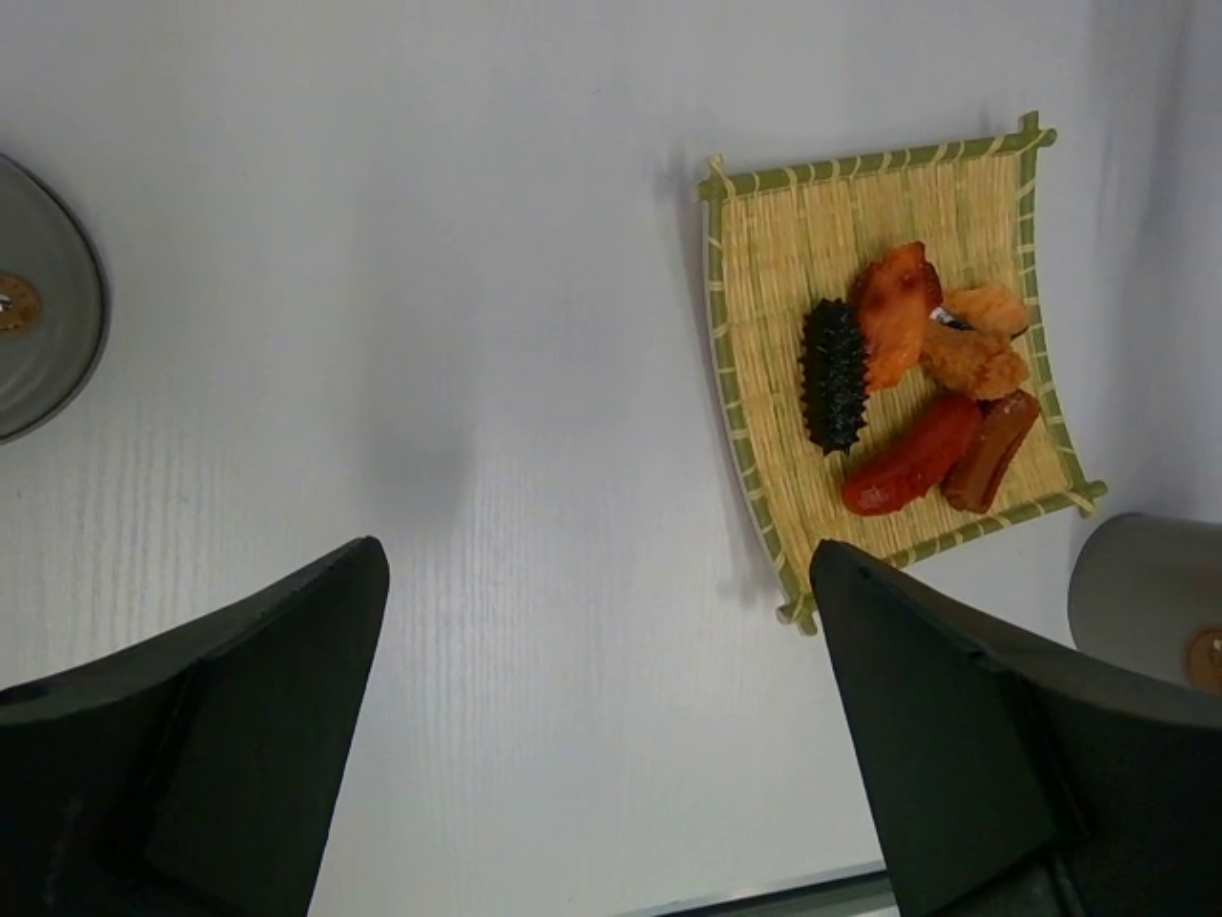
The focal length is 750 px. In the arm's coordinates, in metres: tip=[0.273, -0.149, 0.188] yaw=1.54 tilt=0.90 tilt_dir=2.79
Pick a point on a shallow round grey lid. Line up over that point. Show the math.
Shallow round grey lid: at (39, 295)
Where the gripper would land: (453, 500)
Offset right in the picture ≈ -0.139 m
Offset up in the picture ≈ 0.071 m
Picture right, in the arm's axes = (cos(yaw), sin(yaw)) = (cos(1.54), sin(1.54)) = (0.031, 1.000)
Picture up, in the arm's axes = (-sin(yaw), cos(yaw)) = (-1.000, 0.031)
Move = offset right × picture right + offset up × picture up = -0.139 × (0.031, 1.000) + 0.071 × (-1.000, 0.031) = (-0.075, -0.137) m
New position = tip + move = (0.273, -0.149) + (-0.075, -0.137) = (0.198, -0.286) m
Distance to move = √((-0.075)² + (-0.137)²) = 0.156 m
Lined up before moving (within 0.02 m)? 0.156 ≥ 0.02, so no
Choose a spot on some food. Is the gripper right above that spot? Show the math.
Food: at (927, 447)
Where the gripper would land: (453, 500)
Offset right in the picture ≈ 0.230 m
Offset up in the picture ≈ 0.025 m
Picture right, in the arm's axes = (cos(yaw), sin(yaw)) = (cos(1.54), sin(1.54)) = (0.031, 1.000)
Picture up, in the arm's axes = (-sin(yaw), cos(yaw)) = (-1.000, 0.031)
Move = offset right × picture right + offset up × picture up = 0.230 × (0.031, 1.000) + 0.025 × (-1.000, 0.031) = (-0.018, 0.231) m
New position = tip + move = (0.273, -0.149) + (-0.018, 0.231) = (0.255, 0.082) m
Distance to move = √((-0.018)² + 0.231²) = 0.232 m
Lined up (within 0.02 m)? 0.232 ≥ 0.02, so no
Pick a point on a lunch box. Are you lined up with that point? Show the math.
Lunch box: at (1146, 595)
Where the gripper would land: (453, 500)
Offset right in the picture ≈ 0.378 m
Offset up in the picture ≈ -0.056 m
Picture right, in the arm's axes = (cos(yaw), sin(yaw)) = (cos(1.54), sin(1.54)) = (0.031, 1.000)
Picture up, in the arm's axes = (-sin(yaw), cos(yaw)) = (-1.000, 0.031)
Move = offset right × picture right + offset up × picture up = 0.378 × (0.031, 1.000) + (-0.056) × (-1.000, 0.031) = (0.068, 0.376) m
New position = tip + move = (0.273, -0.149) + (0.068, 0.376) = (0.341, 0.227) m
Distance to move = √(0.068² + 0.376²) = 0.382 m
Lined up (within 0.02 m)? 0.382 ≥ 0.02, so no
